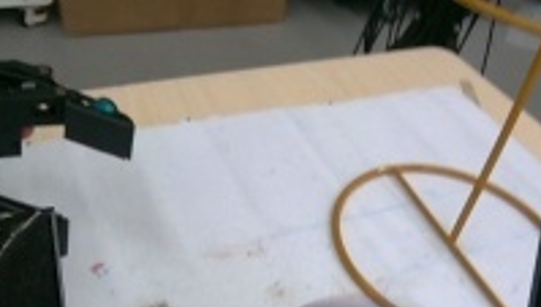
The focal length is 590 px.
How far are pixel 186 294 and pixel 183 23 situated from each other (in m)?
1.698

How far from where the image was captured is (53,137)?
436mm

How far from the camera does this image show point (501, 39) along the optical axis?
2.283m

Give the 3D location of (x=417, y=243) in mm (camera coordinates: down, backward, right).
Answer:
(61, -399, 98)

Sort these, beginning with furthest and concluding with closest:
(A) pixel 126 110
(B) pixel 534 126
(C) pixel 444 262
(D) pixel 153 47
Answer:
(D) pixel 153 47 → (B) pixel 534 126 → (A) pixel 126 110 → (C) pixel 444 262

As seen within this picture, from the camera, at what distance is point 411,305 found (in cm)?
35.4

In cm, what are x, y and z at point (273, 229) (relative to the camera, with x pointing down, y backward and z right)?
(5.1, -38.9, 0.1)

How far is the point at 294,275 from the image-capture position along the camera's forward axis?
36.1cm

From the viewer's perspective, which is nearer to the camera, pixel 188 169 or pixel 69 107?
pixel 69 107

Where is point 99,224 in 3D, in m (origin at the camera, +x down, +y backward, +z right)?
(0.046, -0.372, -0.110)

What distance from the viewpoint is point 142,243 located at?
1.195ft

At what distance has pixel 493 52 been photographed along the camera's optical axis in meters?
2.177

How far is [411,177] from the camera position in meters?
0.453

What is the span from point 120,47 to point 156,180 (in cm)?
150.8

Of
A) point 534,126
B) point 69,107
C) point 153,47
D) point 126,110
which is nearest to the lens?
point 69,107

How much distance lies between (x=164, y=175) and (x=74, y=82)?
1.334 metres

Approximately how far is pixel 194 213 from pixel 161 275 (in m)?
0.058

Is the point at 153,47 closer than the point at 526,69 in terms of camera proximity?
Yes

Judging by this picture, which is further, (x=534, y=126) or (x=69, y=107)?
(x=534, y=126)

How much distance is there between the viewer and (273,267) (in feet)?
1.192

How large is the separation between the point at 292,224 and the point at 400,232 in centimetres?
7.5

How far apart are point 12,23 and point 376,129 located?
5.493 feet

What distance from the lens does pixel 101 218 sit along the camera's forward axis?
37.5cm
